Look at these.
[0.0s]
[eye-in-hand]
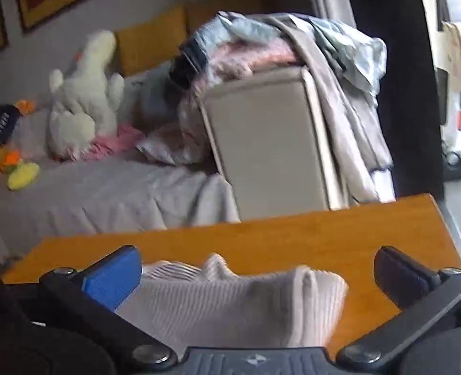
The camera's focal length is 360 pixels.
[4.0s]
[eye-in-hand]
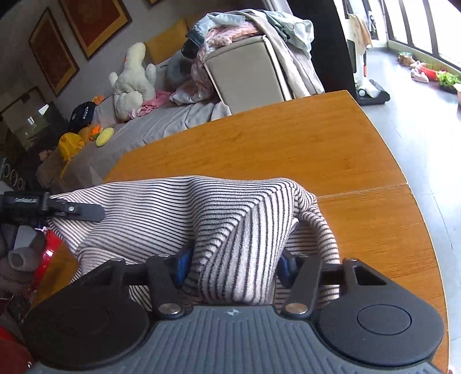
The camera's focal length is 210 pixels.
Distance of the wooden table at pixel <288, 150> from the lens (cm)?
26.3

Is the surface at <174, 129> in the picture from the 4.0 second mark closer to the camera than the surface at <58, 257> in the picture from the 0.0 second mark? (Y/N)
N

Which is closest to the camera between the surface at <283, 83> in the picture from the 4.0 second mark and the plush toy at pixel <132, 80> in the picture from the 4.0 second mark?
surface at <283, 83> in the picture from the 4.0 second mark

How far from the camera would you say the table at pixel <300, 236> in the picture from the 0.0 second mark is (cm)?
36.7

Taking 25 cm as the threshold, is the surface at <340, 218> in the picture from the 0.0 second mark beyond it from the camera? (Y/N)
Y

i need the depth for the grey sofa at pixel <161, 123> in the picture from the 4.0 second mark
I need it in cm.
93.4

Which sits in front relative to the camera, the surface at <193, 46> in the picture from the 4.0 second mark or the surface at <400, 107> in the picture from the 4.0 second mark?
surface at <193, 46> in the picture from the 4.0 second mark

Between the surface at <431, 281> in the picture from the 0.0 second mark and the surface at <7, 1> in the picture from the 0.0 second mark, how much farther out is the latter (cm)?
167.7

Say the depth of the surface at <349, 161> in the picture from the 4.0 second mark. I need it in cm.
20.8

